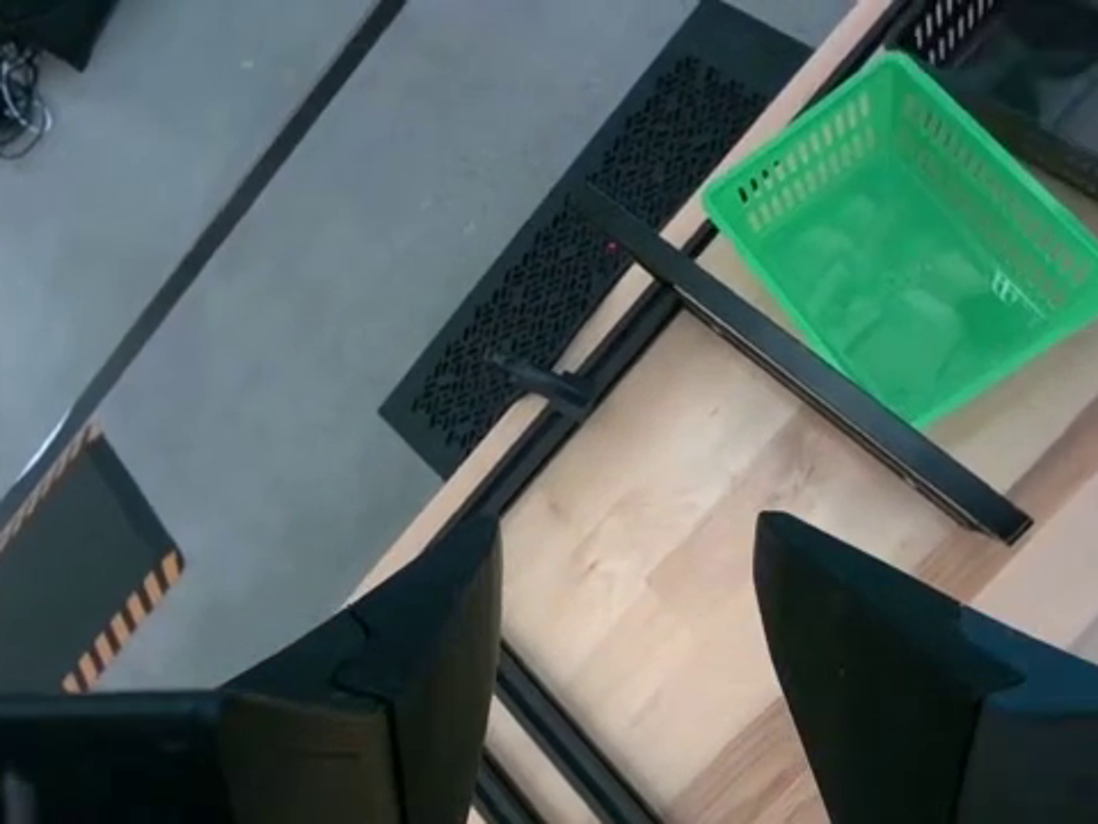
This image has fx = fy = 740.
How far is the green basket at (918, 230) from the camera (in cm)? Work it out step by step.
Physical size ≈ 15.6 cm
Edges: (811, 109), (1016, 369)
Size in the image = √((1016 − 811)² + (369 − 109)²) = 331 px
Distance from the camera = focal length × physical size ÷ size in the image = 740 × 15.6 ÷ 331 = 34.9 cm
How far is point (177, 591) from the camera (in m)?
1.67
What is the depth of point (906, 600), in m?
0.08
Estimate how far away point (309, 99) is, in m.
1.80
